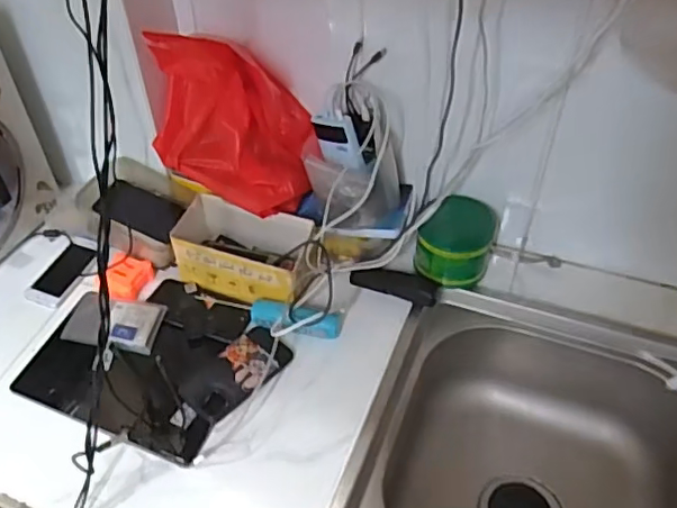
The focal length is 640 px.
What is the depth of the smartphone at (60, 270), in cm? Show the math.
Opposite edges: (90, 248), (38, 304)
Real size across the view ~ 12.0 cm
Apparent size = sqrt((90 - 38)**2 + (304 - 248)**2) = 76 px
Depth = focal length * real size / apparent size = 640 * 12.0 / 76 = 101.1 cm
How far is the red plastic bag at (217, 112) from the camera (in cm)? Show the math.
Opposite edges: (227, 41), (227, 201)
Real size across the view ~ 21.5 cm
Apparent size = 201 - 41 = 160 px
Depth = focal length * real size / apparent size = 640 * 21.5 / 160 = 86.0 cm
